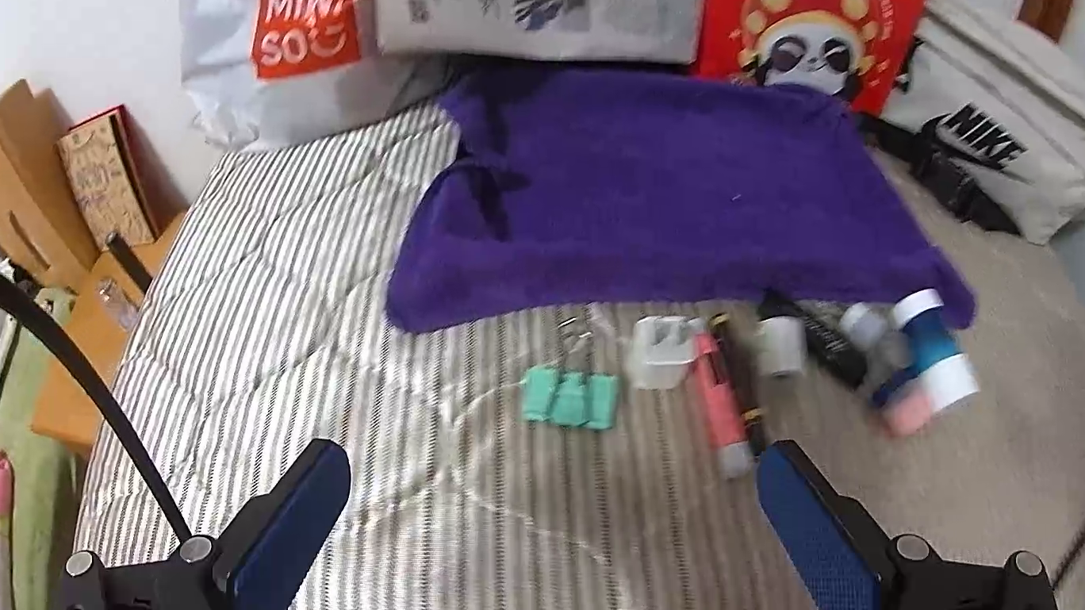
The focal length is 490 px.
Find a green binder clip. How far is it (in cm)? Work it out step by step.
Location: (561, 396)
Endpoints: (532, 366), (618, 381)
Apparent size = √((618 − 532)² + (381 − 366)²) = 87 px
Real size ≈ 4.1 cm
Depth = focal length × real size / apparent size = 490 × 4.1 / 87 = 23.1 cm
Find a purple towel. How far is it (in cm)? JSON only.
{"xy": [587, 184], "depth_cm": 33.1}
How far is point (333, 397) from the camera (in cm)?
23.5
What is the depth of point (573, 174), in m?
0.337
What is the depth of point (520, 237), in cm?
29.9
